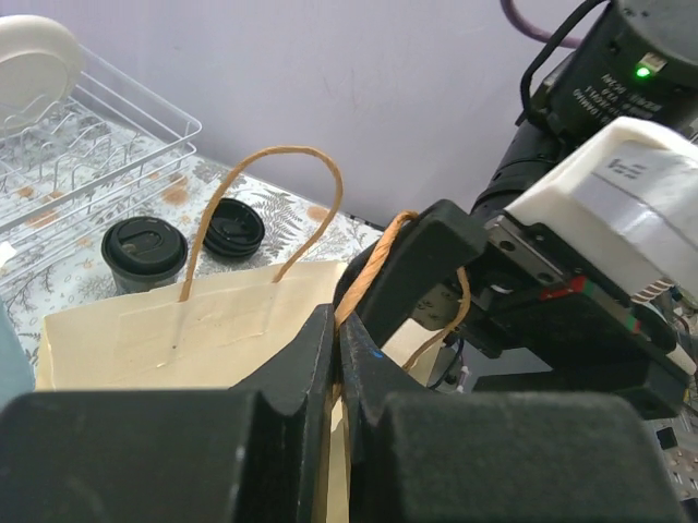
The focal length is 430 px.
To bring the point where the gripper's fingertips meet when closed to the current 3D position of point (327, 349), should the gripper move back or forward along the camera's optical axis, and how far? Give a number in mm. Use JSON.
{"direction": "back", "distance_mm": 47}

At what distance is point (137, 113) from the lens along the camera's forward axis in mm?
764

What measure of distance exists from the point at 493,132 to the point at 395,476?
0.705m

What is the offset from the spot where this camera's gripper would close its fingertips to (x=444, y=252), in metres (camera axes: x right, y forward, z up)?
(0.038, 0.000, 0.023)

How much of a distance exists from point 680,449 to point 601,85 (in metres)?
0.744

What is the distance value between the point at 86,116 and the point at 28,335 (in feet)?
1.414

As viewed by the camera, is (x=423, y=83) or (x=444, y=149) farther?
(x=444, y=149)

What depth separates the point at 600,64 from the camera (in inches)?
6.68

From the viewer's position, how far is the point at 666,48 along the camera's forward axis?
0.489 ft

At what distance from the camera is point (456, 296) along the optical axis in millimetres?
199

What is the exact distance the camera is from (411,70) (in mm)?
623

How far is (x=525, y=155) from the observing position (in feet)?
0.715

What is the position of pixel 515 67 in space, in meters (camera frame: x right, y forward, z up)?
(0.243, 0.589, 0.276)

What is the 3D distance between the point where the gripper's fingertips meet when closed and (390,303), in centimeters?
3.2

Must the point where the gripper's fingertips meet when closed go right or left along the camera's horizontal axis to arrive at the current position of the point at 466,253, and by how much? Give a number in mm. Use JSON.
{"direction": "right", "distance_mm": 44}

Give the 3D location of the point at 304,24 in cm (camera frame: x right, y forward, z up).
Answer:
(-5.1, 61.0, 34.7)

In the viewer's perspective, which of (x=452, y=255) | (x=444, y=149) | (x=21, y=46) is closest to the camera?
(x=452, y=255)

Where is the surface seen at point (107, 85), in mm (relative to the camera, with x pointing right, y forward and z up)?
(-408, 741, 316)

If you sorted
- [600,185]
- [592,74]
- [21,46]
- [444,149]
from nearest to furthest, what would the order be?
1. [600,185]
2. [592,74]
3. [21,46]
4. [444,149]

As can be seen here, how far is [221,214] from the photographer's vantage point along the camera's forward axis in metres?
0.624

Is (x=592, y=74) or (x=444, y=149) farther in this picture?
(x=444, y=149)

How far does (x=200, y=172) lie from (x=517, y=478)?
2.509 ft

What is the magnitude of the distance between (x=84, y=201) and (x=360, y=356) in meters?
0.647

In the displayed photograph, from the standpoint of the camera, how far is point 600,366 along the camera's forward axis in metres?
0.176

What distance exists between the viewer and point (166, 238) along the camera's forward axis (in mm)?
483

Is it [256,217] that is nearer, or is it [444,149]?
[256,217]

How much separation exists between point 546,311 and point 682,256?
0.069 m
